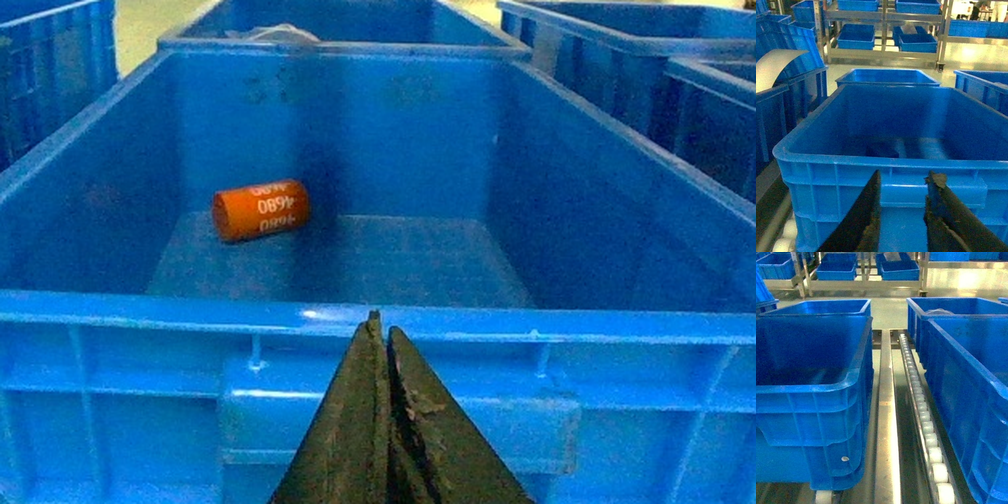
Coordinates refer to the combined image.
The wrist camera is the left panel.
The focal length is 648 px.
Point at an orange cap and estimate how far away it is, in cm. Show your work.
Location: (260, 210)
Edge pixels: (214, 219), (308, 203)
Size in the image = √((308 − 214)² + (219 − 203)²) = 95 px
Real size ≈ 8.5 cm
Depth = focal length × real size ÷ size in the image = 648 × 8.5 ÷ 95 = 58.0 cm
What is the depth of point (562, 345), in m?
0.189
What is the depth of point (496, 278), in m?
0.532
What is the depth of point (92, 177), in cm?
36.2
